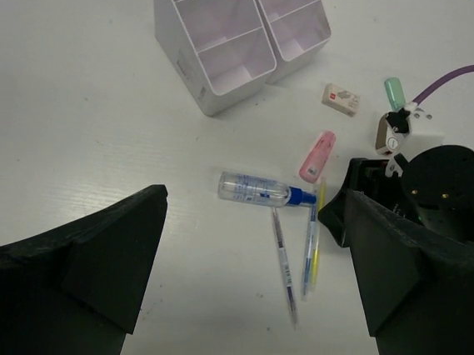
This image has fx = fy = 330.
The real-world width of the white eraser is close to 3 centimetres.
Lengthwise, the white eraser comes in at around 6 centimetres.
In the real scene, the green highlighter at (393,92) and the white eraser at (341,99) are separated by 11 centimetres, point to point.
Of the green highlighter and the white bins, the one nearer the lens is the white bins.
